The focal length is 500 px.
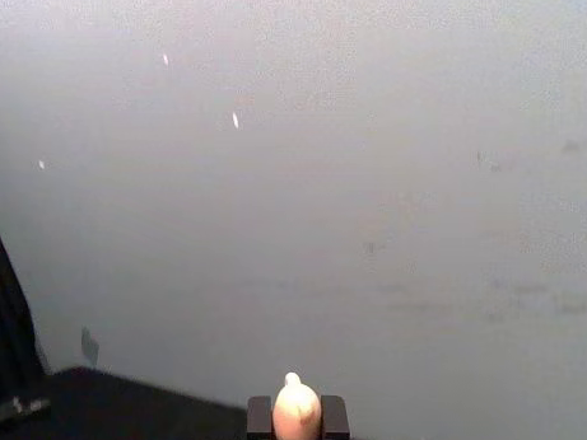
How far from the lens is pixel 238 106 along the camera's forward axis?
50.8 cm

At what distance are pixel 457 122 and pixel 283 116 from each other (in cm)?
16.4

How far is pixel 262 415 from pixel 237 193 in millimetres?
411

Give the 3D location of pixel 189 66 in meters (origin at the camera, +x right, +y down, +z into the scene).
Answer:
(-0.110, -0.161, 0.534)

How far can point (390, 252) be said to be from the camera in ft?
1.48

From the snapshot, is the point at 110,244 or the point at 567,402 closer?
the point at 567,402

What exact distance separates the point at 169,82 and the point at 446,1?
30.9 centimetres

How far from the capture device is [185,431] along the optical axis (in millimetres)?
608

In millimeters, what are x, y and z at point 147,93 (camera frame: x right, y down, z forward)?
(-171, -147, 586)

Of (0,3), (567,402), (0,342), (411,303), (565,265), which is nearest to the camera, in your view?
(565,265)

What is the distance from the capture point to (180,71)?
54.4 centimetres

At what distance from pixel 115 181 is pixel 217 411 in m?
0.34

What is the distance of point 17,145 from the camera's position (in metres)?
0.81

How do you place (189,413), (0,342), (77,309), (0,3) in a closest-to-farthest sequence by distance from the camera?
(189,413), (0,3), (77,309), (0,342)

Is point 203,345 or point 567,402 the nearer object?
point 567,402

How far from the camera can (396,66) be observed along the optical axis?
40.3 centimetres

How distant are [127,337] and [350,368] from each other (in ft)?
1.36

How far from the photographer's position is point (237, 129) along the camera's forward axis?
518 mm

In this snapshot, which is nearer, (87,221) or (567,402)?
(567,402)

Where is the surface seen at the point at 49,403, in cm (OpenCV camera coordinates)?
(-23.3, 17.5, 45.6)

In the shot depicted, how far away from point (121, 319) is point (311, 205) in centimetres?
43.8

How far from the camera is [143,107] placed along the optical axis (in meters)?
0.60

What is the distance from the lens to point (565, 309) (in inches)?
14.75
